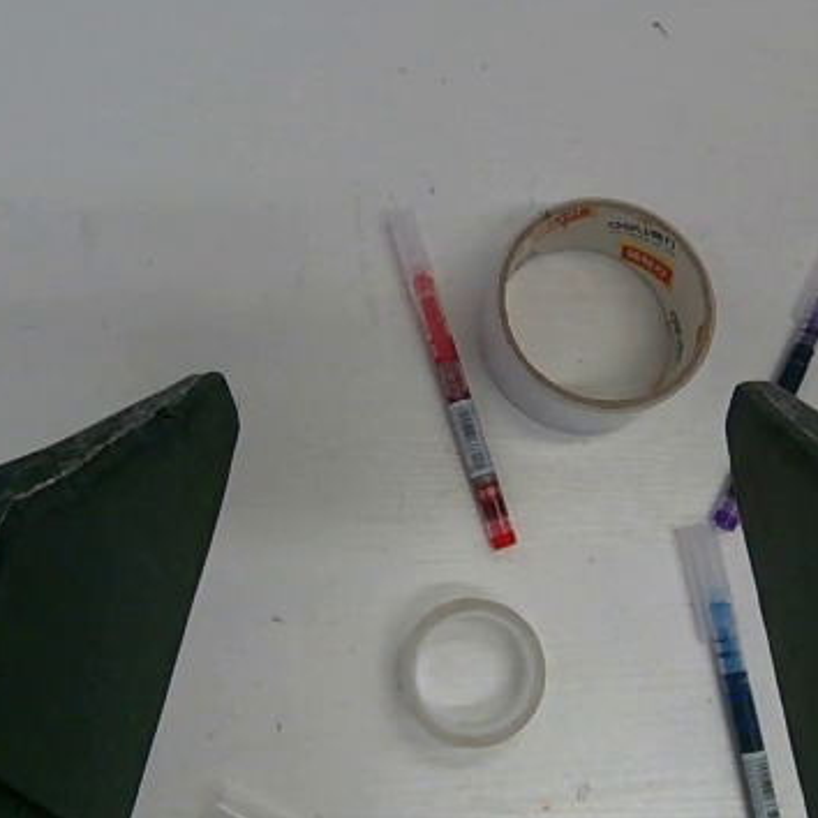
<question>Along the direction of approach, how far does the red pen lie ahead of the tips in millimeters?</question>
<answer>106 millimetres</answer>
<question>How far to the side of the end effector does the red pen lie in millimeters?</question>
<answer>13 millimetres left</answer>
